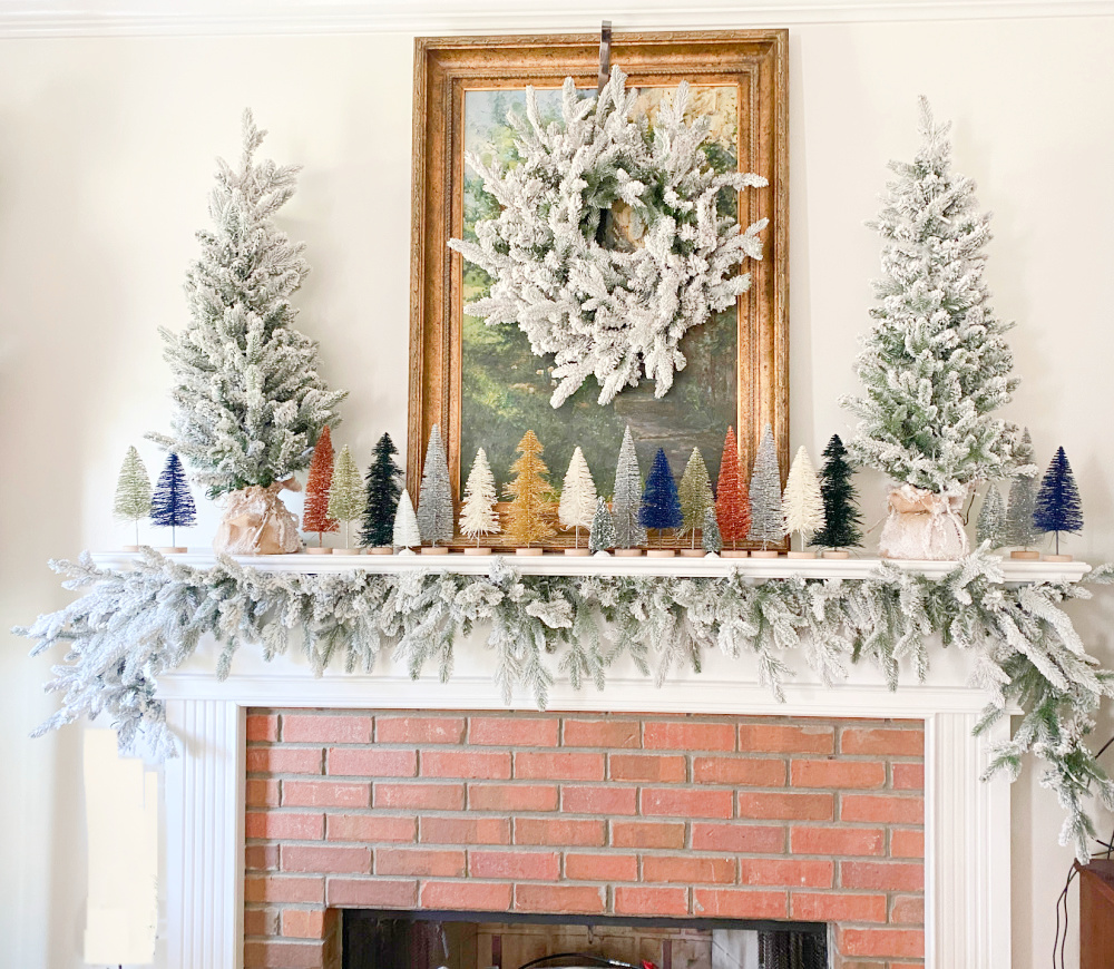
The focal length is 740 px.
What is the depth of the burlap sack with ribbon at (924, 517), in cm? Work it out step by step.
Opposite edges: (879, 543), (969, 543)
Real size ≈ 17.0 cm
Apparent size = 969 − 879 = 90 px
Depth = focal length × real size ÷ apparent size = 740 × 17.0 ÷ 90 = 139.8 cm
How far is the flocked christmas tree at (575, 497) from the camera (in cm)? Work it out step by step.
Opposite edges: (579, 447), (576, 547)
Real size ≈ 20.0 cm
Apparent size = √((579 − 576)² + (547 − 447)²) = 100 px
Depth = focal length × real size ÷ apparent size = 740 × 20.0 ÷ 100 = 148.0 cm
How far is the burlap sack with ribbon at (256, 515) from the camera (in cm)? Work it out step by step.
Opposite edges: (212, 543), (301, 543)
Real size ≈ 17.6 cm
Apparent size = 301 − 212 = 89 px
Depth = focal length × real size ÷ apparent size = 740 × 17.6 ÷ 89 = 146.3 cm
